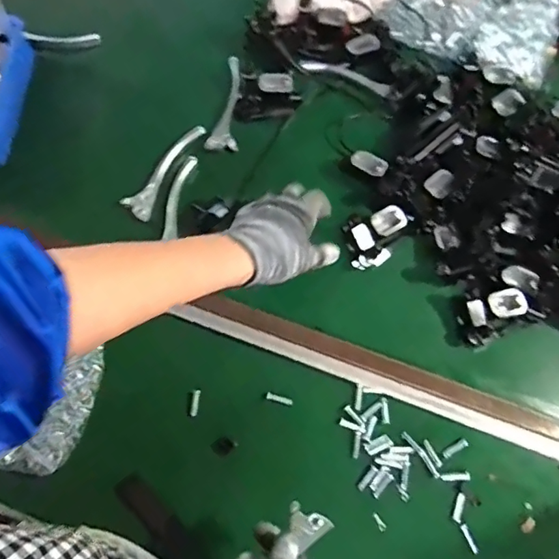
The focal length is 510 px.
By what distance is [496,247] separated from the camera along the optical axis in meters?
0.602

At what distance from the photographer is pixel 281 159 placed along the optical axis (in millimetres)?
667

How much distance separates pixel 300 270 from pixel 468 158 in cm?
30.5

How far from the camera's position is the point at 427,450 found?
0.539m

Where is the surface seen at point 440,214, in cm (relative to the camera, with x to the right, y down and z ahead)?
(19.0, -7.7, 59.8)

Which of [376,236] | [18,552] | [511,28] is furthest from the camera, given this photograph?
[511,28]

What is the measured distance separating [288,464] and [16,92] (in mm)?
556

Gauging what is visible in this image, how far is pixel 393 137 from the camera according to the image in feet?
2.080

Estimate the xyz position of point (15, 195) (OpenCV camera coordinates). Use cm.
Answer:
(-34.8, -11.1, 66.8)

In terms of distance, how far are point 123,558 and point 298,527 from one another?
14.5 centimetres

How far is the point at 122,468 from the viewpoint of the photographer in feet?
1.748

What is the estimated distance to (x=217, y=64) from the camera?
2.328 feet

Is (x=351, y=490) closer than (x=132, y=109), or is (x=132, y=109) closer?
(x=351, y=490)

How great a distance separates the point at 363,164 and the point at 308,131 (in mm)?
99

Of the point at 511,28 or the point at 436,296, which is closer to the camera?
the point at 436,296

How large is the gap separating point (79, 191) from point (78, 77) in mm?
174

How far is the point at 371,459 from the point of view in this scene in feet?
1.775

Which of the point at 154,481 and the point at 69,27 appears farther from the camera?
the point at 69,27

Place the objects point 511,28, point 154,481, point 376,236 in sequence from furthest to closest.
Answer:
point 511,28, point 376,236, point 154,481

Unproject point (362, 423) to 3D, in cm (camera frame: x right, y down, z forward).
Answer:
(9.0, 15.7, 55.1)

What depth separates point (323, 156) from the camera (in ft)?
2.154

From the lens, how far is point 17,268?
27.2 centimetres

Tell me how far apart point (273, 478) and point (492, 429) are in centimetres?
24.1
